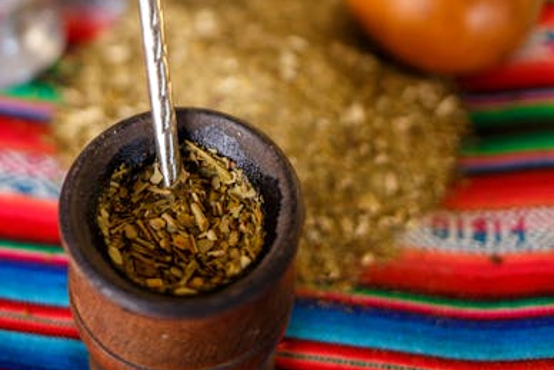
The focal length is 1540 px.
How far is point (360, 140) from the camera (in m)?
0.73
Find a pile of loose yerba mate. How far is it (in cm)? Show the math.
Position in the image: (294, 100)
Opposite edges: (114, 26), (449, 183)
Apparent span = √((449 - 114)² + (183 - 26)²) = 370 px
Actual span ≈ 18.0 cm
Depth = focal length · actual span / apparent span = 1540 · 18.0 / 370 = 74.9 cm
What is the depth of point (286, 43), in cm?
78.6
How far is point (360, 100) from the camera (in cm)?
75.0
